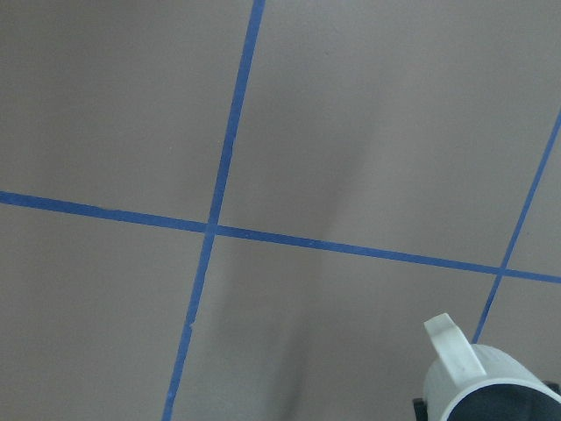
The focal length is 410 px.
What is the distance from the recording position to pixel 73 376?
0.39m

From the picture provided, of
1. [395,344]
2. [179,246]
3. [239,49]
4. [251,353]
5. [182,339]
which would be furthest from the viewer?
[395,344]

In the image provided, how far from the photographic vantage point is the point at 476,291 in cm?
53.2

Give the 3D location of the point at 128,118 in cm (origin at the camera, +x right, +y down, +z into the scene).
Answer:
(-12.8, -7.9, 34.3)

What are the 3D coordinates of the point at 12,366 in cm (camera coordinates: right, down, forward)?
(-24.1, 13.8, 36.4)

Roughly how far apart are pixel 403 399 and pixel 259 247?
1.010 ft

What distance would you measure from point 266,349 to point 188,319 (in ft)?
0.31

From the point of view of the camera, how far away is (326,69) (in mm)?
387

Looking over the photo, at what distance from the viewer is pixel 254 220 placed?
0.40 metres

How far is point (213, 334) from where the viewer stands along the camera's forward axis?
42.2 centimetres

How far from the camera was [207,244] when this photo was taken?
394mm

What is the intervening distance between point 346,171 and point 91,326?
0.949 feet

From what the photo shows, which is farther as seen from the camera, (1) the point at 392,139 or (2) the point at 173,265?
(1) the point at 392,139

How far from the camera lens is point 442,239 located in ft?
1.60

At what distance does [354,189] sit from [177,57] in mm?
215

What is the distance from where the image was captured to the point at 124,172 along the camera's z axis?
1.157 feet

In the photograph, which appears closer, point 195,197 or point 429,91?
point 195,197

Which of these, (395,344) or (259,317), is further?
(395,344)

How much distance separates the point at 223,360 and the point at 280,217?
0.543 feet

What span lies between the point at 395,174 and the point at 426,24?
153mm

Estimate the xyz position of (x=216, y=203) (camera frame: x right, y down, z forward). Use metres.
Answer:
(-0.061, -0.009, 0.387)

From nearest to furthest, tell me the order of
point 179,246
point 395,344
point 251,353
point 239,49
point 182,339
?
point 239,49, point 179,246, point 182,339, point 251,353, point 395,344

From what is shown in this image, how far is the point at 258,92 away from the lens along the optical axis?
372 millimetres
